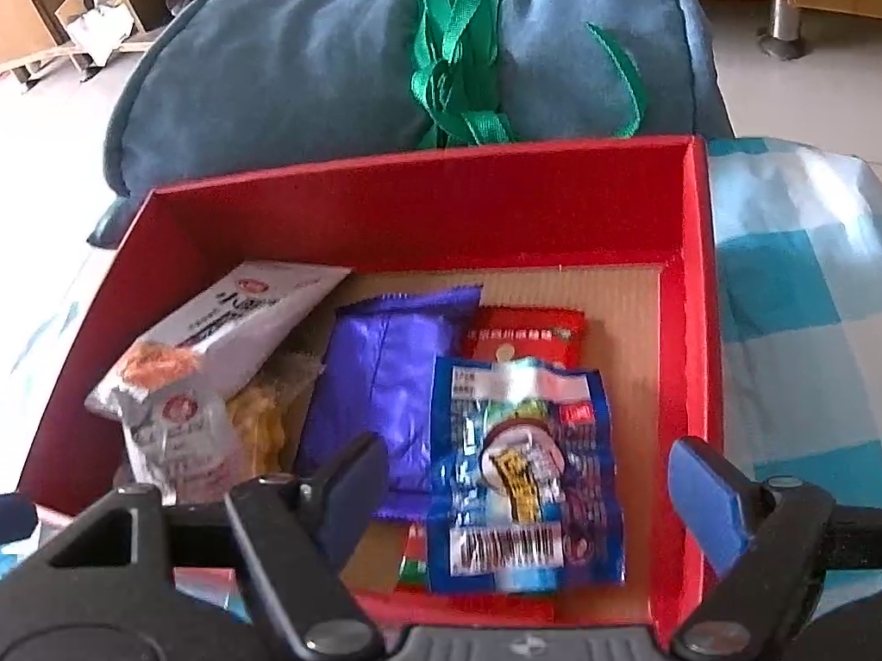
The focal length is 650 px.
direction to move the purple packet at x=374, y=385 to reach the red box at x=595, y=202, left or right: right
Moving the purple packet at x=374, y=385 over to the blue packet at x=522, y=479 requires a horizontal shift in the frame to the right.
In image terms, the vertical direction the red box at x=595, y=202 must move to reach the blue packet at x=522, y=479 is down.
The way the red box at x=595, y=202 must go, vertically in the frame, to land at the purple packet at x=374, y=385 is down.
